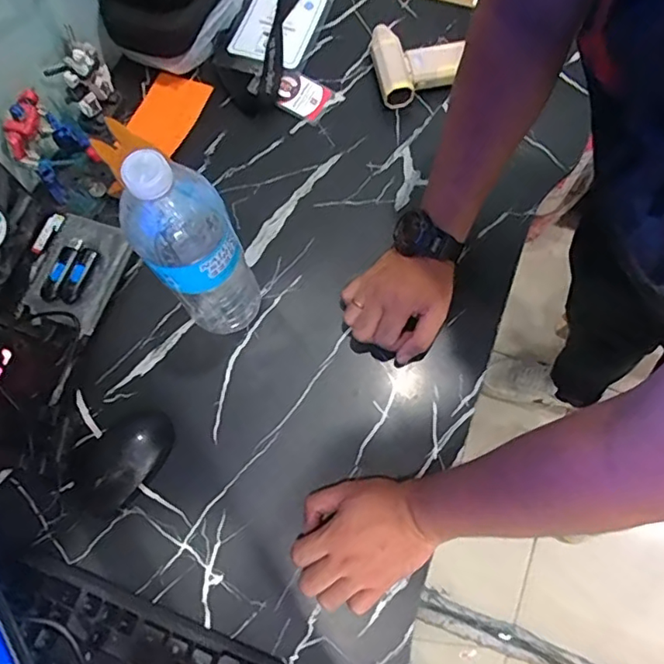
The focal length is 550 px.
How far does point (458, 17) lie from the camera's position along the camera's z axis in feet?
2.332

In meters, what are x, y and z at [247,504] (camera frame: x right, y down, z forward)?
(-0.085, 0.172, 0.546)

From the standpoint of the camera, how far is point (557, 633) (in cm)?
119.4

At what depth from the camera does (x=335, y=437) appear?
566mm

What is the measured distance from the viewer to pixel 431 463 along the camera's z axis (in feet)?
1.791

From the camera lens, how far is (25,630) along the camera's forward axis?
0.492 metres

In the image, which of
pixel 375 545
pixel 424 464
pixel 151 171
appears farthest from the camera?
pixel 424 464

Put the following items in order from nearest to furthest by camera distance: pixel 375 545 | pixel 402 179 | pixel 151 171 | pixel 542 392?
pixel 151 171 → pixel 375 545 → pixel 402 179 → pixel 542 392

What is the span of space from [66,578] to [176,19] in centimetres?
61.1

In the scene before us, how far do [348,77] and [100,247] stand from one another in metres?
0.373

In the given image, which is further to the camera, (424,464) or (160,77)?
(160,77)

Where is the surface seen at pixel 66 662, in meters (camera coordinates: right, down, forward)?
(-0.235, 0.292, 0.484)

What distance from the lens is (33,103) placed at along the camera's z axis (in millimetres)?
577

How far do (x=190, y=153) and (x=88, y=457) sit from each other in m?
0.373

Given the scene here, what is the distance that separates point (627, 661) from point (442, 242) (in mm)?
1135

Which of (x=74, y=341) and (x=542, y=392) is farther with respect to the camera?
(x=542, y=392)

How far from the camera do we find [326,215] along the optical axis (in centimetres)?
64.2

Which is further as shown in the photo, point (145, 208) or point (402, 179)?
point (402, 179)

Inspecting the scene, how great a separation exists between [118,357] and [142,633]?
27.0 cm

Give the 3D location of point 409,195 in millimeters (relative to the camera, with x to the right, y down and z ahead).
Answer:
(91, -160, 641)

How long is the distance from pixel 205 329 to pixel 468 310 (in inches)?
11.21

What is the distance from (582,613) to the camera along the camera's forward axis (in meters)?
1.210

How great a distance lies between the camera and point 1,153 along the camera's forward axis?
23.71 inches
